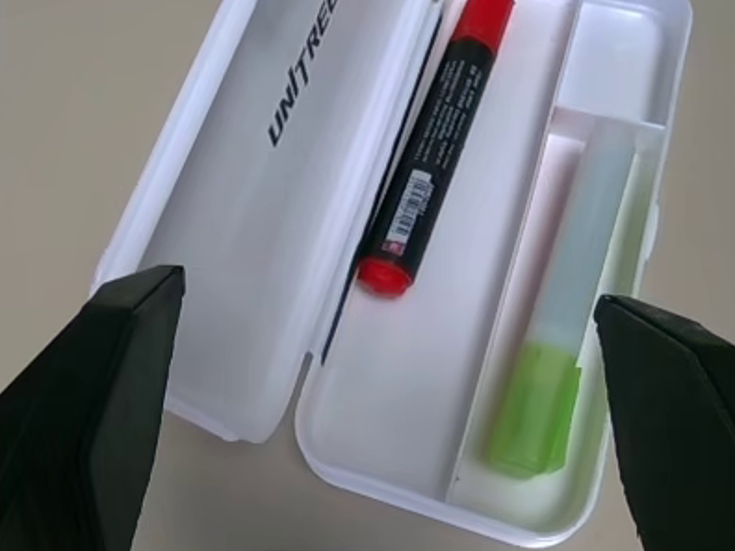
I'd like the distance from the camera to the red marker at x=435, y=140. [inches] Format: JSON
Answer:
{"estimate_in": 9.3}
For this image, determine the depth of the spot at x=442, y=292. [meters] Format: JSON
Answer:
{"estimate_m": 0.229}
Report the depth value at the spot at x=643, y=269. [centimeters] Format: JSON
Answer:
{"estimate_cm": 23.0}
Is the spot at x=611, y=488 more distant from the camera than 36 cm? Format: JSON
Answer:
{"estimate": false}
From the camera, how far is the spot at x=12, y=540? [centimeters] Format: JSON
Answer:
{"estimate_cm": 6.8}
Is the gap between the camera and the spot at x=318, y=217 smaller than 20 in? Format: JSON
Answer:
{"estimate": true}
